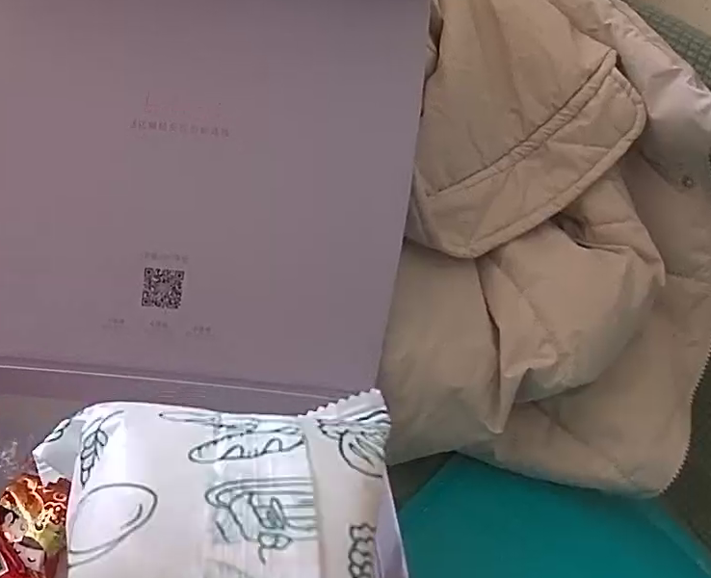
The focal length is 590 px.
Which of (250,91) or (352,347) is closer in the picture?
(250,91)

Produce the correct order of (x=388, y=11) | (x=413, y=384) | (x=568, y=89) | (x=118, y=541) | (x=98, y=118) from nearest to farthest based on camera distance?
(x=118, y=541), (x=98, y=118), (x=388, y=11), (x=413, y=384), (x=568, y=89)

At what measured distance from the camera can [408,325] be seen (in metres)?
0.31

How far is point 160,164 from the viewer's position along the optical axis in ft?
0.86

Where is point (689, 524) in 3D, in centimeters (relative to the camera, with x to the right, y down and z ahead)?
(27.7, 15.9, 39.4)

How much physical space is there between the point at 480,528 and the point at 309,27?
0.937 feet

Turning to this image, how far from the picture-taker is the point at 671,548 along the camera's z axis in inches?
14.34

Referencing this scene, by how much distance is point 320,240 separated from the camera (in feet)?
0.93

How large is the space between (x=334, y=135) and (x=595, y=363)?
0.629 ft

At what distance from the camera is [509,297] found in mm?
333

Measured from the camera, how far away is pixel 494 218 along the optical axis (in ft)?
1.14

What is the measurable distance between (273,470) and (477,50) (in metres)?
0.33

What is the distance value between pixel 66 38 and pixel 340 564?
263mm

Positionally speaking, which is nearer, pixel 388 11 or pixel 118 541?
pixel 118 541

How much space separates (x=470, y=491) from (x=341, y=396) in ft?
0.39

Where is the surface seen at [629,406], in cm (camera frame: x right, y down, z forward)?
(18.4, 6.4, 35.8)

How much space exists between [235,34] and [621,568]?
38.0 centimetres

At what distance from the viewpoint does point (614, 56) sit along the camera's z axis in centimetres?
35.1

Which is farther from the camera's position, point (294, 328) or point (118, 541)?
point (294, 328)

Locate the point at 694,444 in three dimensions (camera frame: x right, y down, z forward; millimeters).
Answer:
(274, 99, 405)

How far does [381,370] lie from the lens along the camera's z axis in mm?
308

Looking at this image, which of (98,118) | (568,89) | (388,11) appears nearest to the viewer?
(98,118)

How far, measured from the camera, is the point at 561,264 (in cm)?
34.0
